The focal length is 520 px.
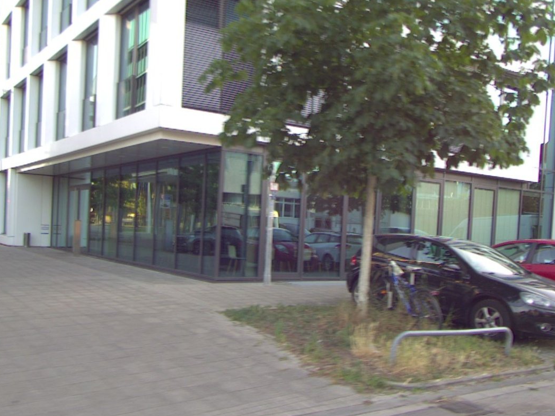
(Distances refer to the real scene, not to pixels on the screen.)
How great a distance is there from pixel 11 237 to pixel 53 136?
6597 mm

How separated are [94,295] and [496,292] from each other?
6580 millimetres

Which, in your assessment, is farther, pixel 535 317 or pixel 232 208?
pixel 232 208

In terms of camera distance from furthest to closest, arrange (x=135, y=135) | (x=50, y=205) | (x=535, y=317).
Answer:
(x=50, y=205) > (x=135, y=135) > (x=535, y=317)

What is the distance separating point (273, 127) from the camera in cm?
708

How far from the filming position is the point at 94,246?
21.6 meters

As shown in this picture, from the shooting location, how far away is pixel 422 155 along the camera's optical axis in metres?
7.48

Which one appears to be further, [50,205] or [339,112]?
[50,205]

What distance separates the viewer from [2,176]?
2432 centimetres

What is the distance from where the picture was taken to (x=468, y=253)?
9.24 meters

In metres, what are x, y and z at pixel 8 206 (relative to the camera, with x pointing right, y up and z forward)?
(-11.82, 0.08, 21.98)

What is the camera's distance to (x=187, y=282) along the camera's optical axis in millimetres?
11174

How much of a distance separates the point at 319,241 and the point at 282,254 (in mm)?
2881

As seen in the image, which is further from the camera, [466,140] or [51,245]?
[51,245]

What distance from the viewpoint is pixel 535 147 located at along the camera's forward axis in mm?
19300

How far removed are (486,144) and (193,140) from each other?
26.3 ft

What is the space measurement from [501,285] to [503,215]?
18.5 metres

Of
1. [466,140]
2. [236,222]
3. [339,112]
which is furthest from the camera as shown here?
[236,222]

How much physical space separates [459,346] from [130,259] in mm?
11657

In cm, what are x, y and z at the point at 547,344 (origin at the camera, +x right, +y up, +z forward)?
(385, -189, 775)

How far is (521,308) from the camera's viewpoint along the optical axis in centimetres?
769

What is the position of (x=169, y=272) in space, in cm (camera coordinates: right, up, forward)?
(-280, -158, 1314)

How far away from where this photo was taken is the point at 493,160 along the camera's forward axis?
23.5ft
